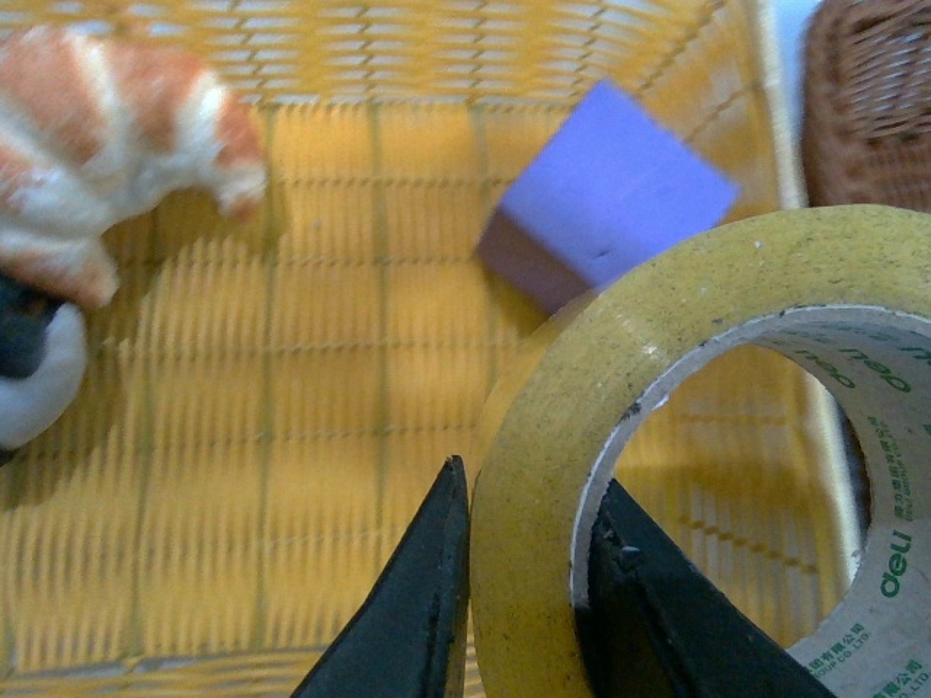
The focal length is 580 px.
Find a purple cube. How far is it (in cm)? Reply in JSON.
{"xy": [611, 189], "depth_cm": 18.1}
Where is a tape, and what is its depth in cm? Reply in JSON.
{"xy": [682, 290], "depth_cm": 8.2}
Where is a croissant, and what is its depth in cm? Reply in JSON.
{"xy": [102, 144], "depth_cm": 18.4}
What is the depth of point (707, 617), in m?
0.064
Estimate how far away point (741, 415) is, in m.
0.208
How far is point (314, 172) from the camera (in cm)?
23.6
